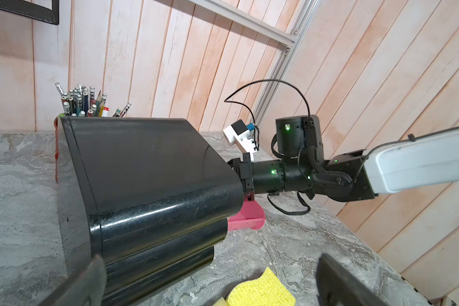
claw alignment to the pale sponge at pixel (261,301) (inches; count right and down as positive) = (3.2, 10.6)
forward reach from fingertips to the pale sponge at pixel (261,301) (inches) = 5.2
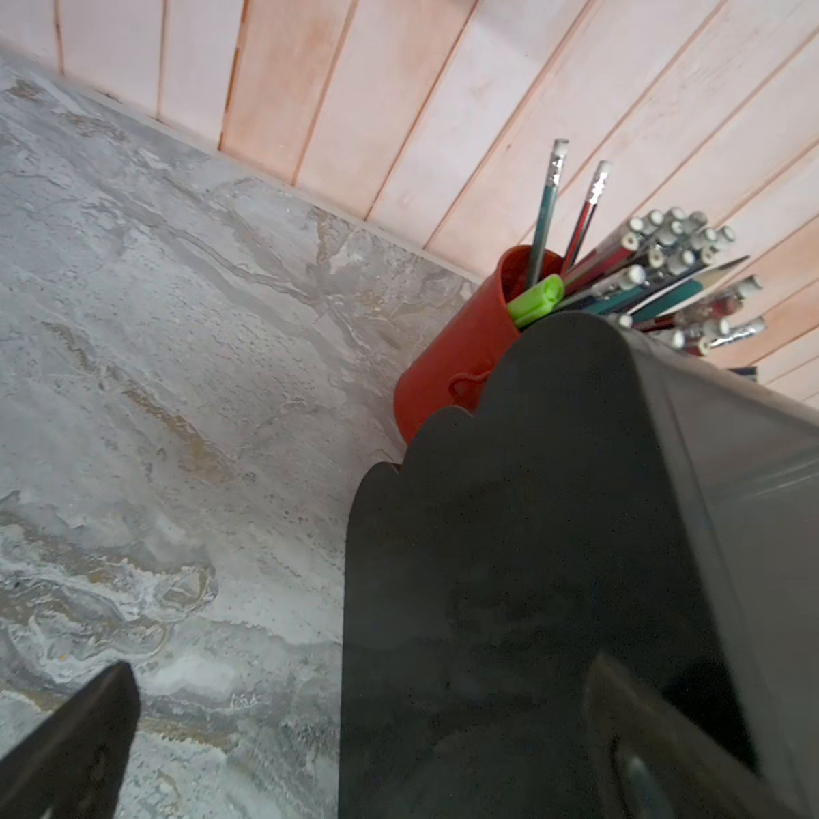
forward reach from fingertips to the red cup (inches) = 7.2
